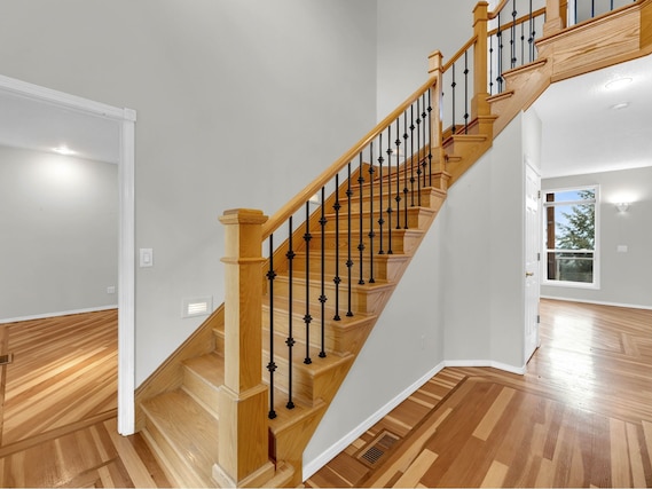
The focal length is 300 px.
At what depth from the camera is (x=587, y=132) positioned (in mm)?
3909

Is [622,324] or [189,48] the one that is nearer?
[189,48]

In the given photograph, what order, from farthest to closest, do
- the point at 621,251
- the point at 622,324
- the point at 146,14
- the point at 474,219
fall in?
the point at 621,251 → the point at 622,324 → the point at 474,219 → the point at 146,14

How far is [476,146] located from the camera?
2.94 metres

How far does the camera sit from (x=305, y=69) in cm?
310

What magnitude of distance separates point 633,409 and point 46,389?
4.54m

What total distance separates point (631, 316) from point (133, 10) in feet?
24.5

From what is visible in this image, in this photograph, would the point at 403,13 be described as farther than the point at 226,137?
Yes

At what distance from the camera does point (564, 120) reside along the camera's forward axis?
11.6 feet

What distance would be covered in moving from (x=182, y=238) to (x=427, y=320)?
2105 mm

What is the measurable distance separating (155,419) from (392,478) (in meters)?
1.41

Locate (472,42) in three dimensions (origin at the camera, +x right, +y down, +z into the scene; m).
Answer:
(1.45, -2.01, 3.12)

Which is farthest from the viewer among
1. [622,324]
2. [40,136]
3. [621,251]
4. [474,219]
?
[621,251]

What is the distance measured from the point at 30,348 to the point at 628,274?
926 centimetres

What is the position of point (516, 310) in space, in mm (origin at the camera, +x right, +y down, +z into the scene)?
(1736, 611, 2887)

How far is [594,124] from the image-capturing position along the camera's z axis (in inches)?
143

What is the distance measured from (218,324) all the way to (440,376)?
6.61 feet

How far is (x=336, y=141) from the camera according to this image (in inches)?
137

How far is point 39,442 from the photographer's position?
179 centimetres

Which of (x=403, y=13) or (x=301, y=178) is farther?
(x=403, y=13)

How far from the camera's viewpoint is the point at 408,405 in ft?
7.59

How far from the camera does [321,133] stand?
3277mm

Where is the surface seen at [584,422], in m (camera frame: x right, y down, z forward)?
(1.75, 1.21, 2.16)
